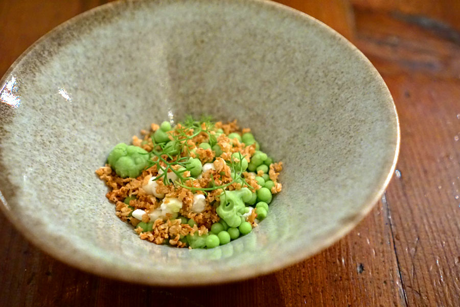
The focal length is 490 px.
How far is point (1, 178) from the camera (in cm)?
21.9
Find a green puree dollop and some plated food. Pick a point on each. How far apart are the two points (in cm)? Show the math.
Green puree dollop: pixel (128, 160), depth ≈ 27.1 cm
Plated food: pixel (192, 182), depth ≈ 25.5 cm
Difference in the image plane ≈ 3.9 cm
Depth difference = 27.1 − 25.5 = 1.6 cm
Distance = √(difference in the image plane² + depth difference²) = √(3.9² + 1.6²) = 4.2 cm
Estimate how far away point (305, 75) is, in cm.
28.5
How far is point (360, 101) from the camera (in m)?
0.254
